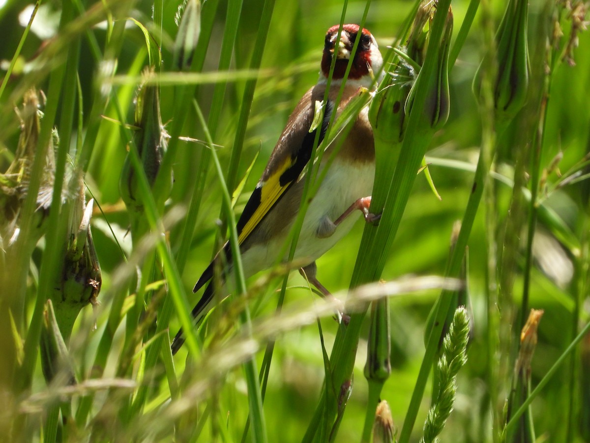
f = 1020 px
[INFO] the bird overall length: 12.0 centimeters
